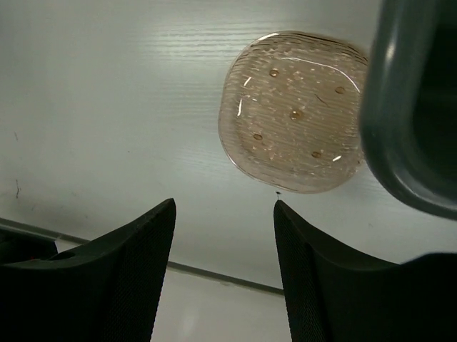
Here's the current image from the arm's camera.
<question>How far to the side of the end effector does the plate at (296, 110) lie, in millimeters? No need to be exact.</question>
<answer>right: 63</answer>
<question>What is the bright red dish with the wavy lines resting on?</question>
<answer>The dish with the wavy lines is not bright red but a clear, brownish colour, and it rests on a pale surface.</answer>
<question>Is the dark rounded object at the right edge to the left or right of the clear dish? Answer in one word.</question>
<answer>Right</answer>
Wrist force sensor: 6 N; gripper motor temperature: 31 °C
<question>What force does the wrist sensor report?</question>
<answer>The wrist force sensor reports 6 N.</answer>
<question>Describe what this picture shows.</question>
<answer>Two dark gripper fingers point toward a clear, ridged dish on a pale surface, with part of a dark, rounded object at the right.</answer>
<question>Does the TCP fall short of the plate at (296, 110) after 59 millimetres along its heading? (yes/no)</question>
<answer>Yes.</answer>
